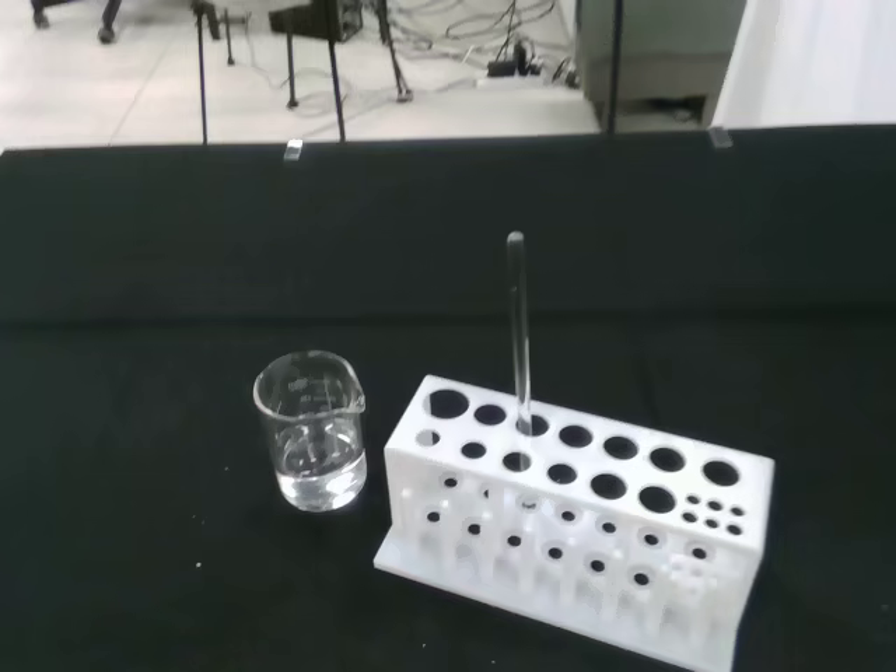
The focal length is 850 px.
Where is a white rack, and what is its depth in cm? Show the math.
Pixel: (574, 527)
Opposite edges: (387, 475), (756, 571)
Size in the image = sqrt((756 - 387)**2 + (571 - 475)**2) = 381 px
Real size ~ 22.6 cm
Depth = focal length * real size / size in the image = 850 * 22.6 / 381 = 50.4 cm
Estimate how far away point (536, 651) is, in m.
0.52
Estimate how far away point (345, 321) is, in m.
0.77
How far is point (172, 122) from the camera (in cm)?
270.1
